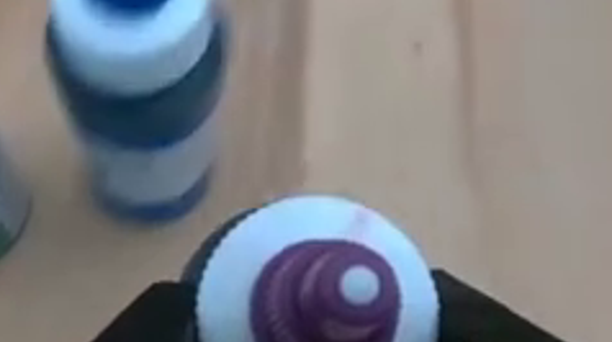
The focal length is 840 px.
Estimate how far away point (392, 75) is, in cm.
23.9
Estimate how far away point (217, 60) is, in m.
0.156
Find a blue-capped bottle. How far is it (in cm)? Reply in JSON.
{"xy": [137, 27], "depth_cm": 13.7}
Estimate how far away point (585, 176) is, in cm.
22.8
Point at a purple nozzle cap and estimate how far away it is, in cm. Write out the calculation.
Pixel: (327, 299)
Opposite edges: (250, 313), (399, 313)
Span in the image = 399 - 250 = 149 px
Real span ≈ 1.5 cm
Depth = focal length · real span / span in the image = 840 · 1.5 / 149 = 8.5 cm
